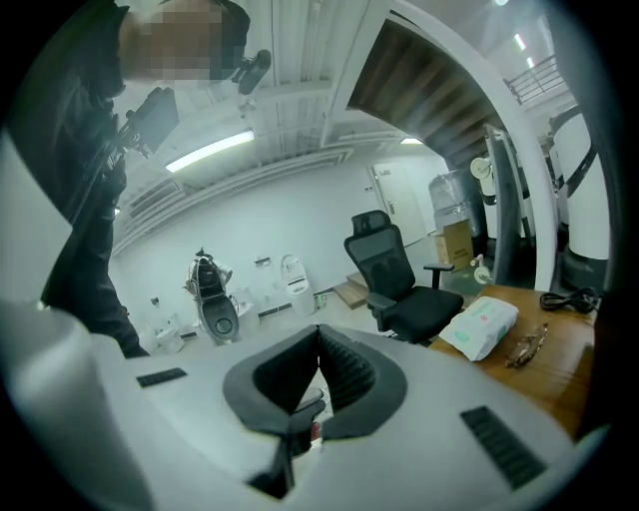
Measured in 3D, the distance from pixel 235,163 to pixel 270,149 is 69.9 cm.
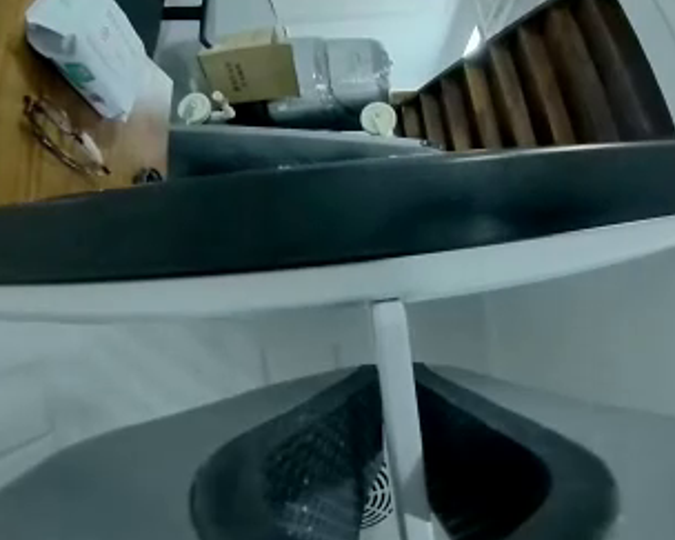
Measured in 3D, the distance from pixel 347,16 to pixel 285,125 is 237.9 cm.
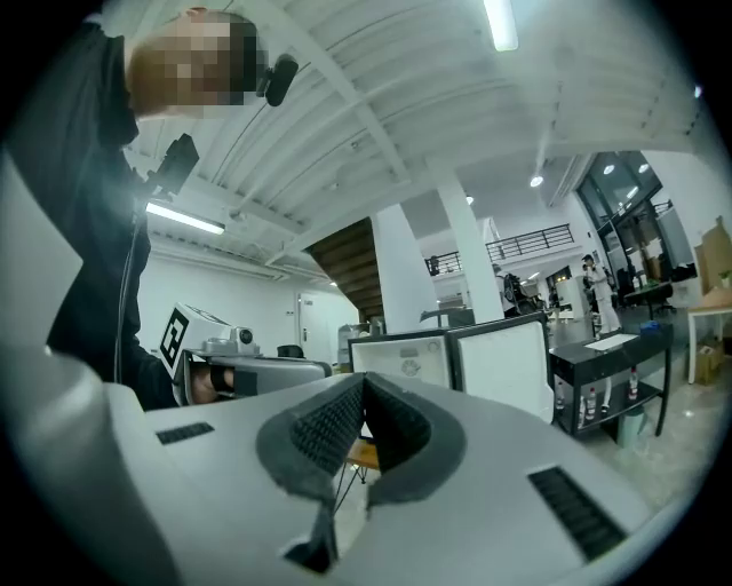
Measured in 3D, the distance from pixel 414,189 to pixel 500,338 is 179.7 cm.
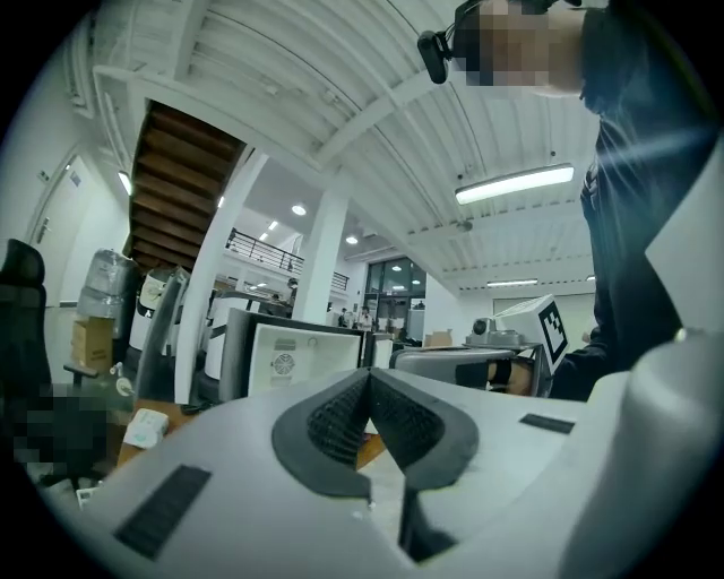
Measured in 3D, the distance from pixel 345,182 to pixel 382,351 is 185.9 cm.
